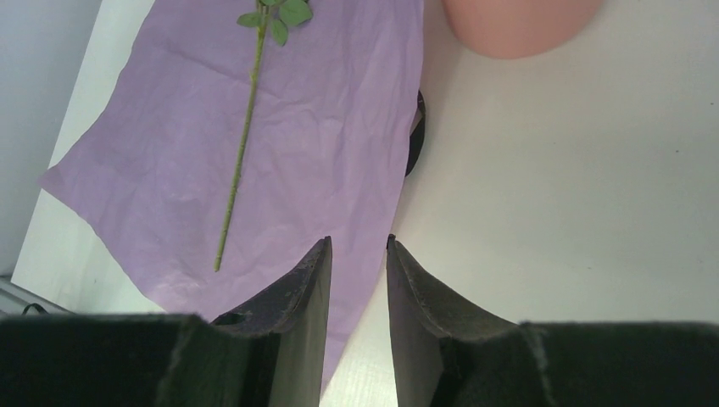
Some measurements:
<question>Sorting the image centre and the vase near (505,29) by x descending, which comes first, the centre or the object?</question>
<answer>The object</answer>
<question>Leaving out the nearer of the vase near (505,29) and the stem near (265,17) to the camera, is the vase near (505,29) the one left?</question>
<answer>No</answer>
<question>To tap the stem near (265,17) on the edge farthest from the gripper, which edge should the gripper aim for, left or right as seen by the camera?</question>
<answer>Left</answer>
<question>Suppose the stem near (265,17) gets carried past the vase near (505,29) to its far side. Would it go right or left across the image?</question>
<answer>Right</answer>
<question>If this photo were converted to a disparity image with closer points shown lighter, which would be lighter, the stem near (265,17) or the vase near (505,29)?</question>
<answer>The vase</answer>
